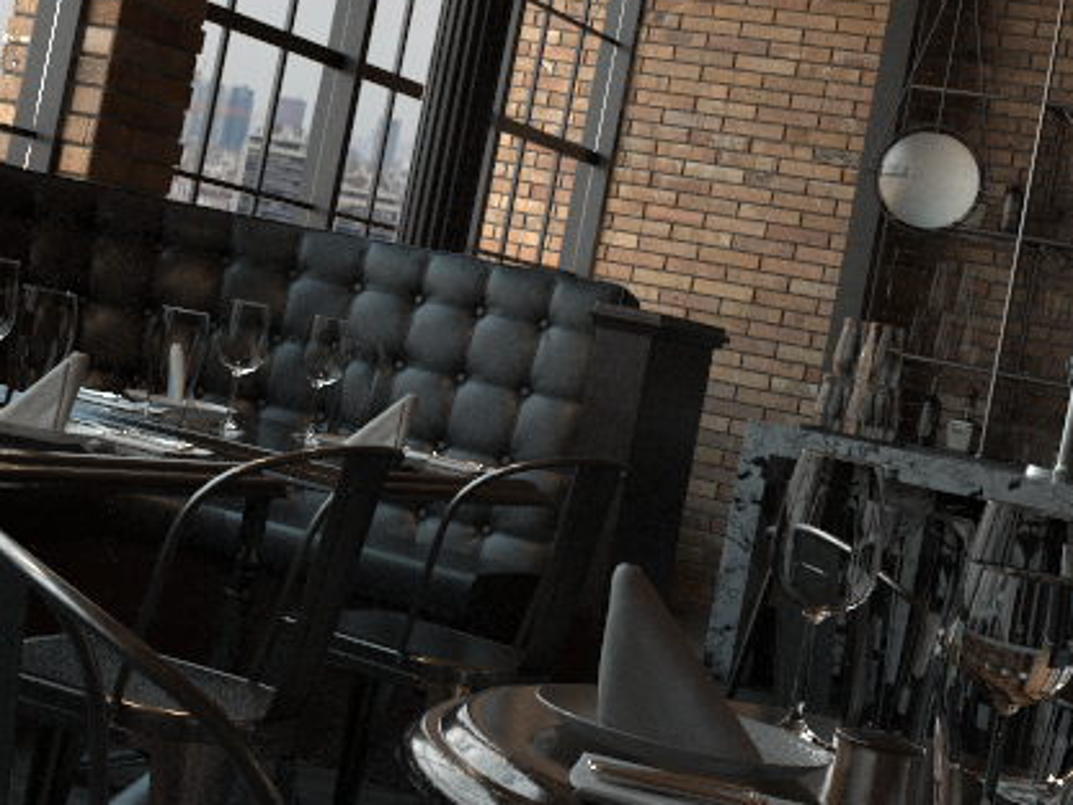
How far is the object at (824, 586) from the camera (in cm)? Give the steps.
Edges: (872, 475), (805, 745)
Real size ≈ 23.6 cm
Apparent size = √((872 - 805)² + (745 - 475)²) = 278 px
Focal length ≈ 2290 px
Depth = focal length · real size / apparent size = 2290 · 23.6 / 278 = 194.4 cm
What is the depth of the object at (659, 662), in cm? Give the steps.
Edges: (614, 570), (819, 770)
Real size ≈ 22.4 cm
Apparent size = √((819 - 614)² + (770 - 570)²) = 286 px
Depth = focal length · real size / apparent size = 2290 · 22.4 / 286 = 179.4 cm
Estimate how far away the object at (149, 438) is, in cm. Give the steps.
Edges: (74, 416), (211, 455)
Real size ≈ 22.7 cm
Apparent size = √((211 - 74)² + (455 - 416)²) = 142 px
Depth = focal length · real size / apparent size = 2290 · 22.7 / 142 = 366.1 cm
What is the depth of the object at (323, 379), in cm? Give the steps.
Edges: (341, 318), (301, 445)
Real size ≈ 26.6 cm
Apparent size = √((341 - 301)² + (445 - 318)²) = 133 px
Depth = focal length · real size / apparent size = 2290 · 26.6 / 133 = 458.0 cm
